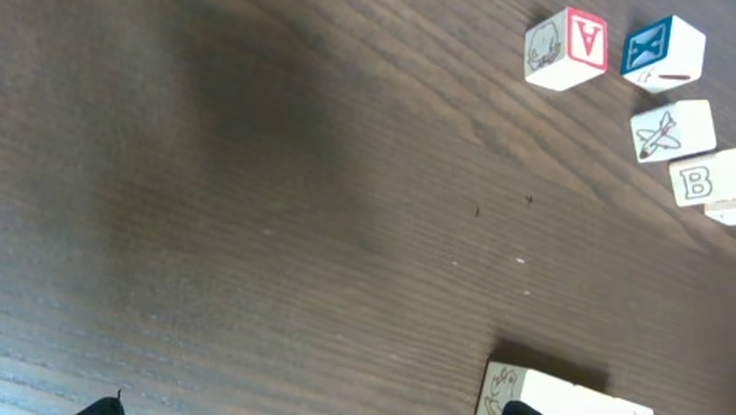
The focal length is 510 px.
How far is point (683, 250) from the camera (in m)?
0.330
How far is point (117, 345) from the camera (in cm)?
19.9
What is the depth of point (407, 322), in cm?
24.8
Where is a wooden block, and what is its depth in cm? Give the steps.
Location: (674, 128)
Opposite edges: (668, 105), (678, 157)
Span in pixels = sqrt((678 - 668)^2 + (157 - 105)^2) = 53 px
Physical span ≈ 3.2 cm
Distance from the camera = focal length * physical span / span in pixels = 510 * 3.2 / 53 = 30.8 cm
